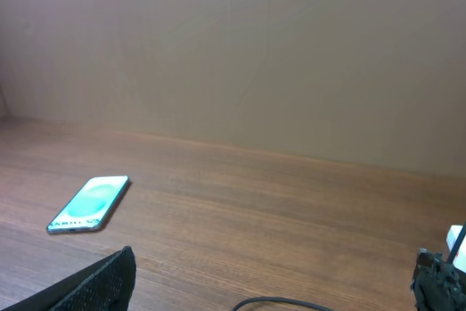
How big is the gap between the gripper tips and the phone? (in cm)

41.8 cm away.

